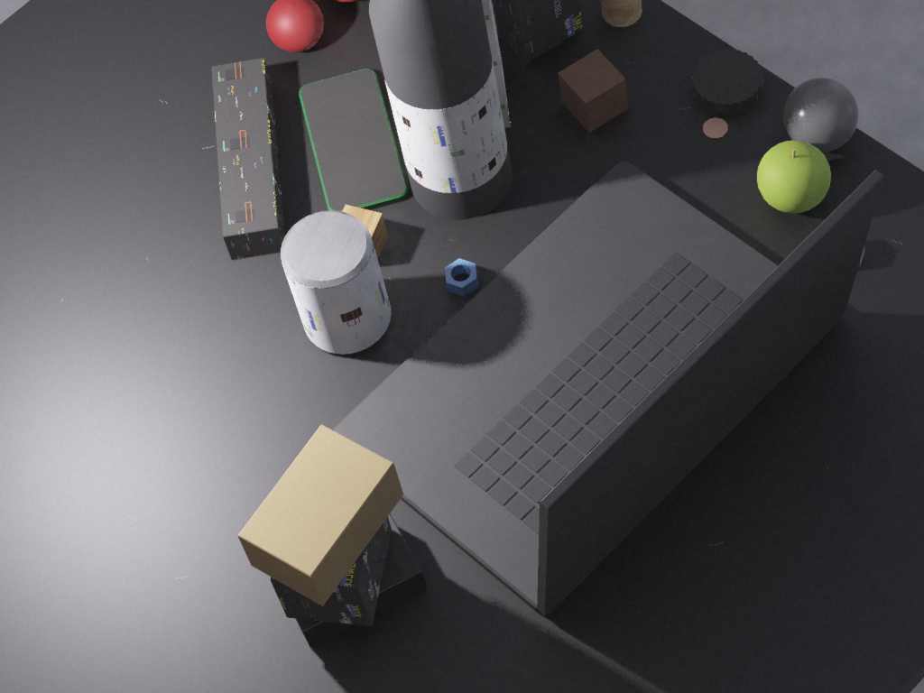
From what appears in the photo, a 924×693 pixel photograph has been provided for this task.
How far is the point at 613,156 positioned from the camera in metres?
1.964

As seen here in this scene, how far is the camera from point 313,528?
164.2 cm

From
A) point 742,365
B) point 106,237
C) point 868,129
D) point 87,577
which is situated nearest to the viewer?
point 742,365

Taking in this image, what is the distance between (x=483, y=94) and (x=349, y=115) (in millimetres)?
216

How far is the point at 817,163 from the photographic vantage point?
1873mm

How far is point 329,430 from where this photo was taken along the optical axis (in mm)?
1683

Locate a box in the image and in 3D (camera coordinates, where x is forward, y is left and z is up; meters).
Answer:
[247, 159], at (1.964, 0.184, 0.161)

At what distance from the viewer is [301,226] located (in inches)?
72.04

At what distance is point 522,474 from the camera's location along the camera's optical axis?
1.799 metres

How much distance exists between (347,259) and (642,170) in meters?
0.287

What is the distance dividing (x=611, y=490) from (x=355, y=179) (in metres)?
0.461

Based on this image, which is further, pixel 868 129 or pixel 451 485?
pixel 868 129

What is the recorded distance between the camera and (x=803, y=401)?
5.961 ft

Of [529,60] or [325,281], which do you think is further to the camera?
[529,60]

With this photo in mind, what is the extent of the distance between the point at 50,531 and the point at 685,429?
1.725 ft

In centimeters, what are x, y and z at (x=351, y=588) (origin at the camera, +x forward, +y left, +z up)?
(167.2, 8.1, -17.7)

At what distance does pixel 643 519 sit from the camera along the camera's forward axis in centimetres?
178.0

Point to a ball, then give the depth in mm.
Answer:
(821,114), 1890 mm

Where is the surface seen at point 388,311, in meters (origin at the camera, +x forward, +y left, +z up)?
(1.890, 0.061, 0.029)
